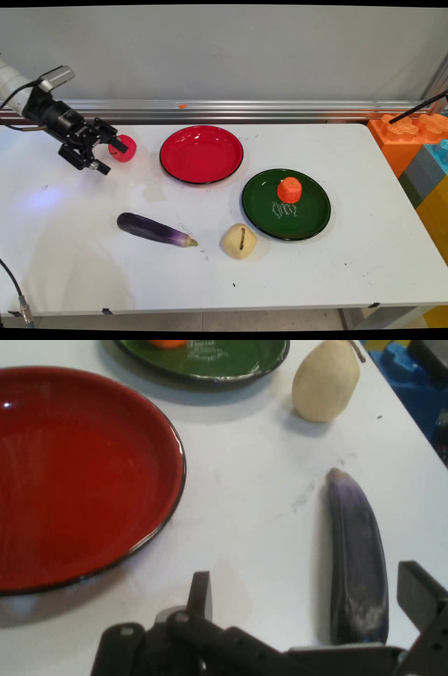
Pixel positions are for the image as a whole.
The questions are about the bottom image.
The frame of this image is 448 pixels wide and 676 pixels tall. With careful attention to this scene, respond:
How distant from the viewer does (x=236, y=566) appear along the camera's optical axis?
1.162 feet

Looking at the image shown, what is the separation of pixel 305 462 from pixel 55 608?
276mm

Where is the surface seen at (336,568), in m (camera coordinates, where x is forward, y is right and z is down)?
(0.349, 0.092, 0.050)

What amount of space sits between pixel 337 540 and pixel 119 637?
27.6cm

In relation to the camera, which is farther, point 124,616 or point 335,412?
point 335,412

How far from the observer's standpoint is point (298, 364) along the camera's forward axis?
1.837ft

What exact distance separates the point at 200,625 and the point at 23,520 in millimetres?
269

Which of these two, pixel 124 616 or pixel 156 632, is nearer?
pixel 156 632

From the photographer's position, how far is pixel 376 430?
50.1cm

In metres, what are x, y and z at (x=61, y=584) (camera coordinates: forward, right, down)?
(0.280, -0.107, 0.051)

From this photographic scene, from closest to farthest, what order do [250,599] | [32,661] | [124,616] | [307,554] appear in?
[32,661], [124,616], [250,599], [307,554]

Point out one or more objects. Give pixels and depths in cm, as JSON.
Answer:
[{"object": "red plate", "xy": [78, 474], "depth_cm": 38.0}, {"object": "purple eggplant", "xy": [358, 558], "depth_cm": 34.4}]

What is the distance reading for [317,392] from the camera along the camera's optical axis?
449mm

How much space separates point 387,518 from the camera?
0.418 metres

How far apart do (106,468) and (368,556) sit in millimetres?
241

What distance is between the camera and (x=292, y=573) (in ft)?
1.179

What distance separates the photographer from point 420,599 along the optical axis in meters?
0.152

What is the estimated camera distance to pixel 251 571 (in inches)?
13.93
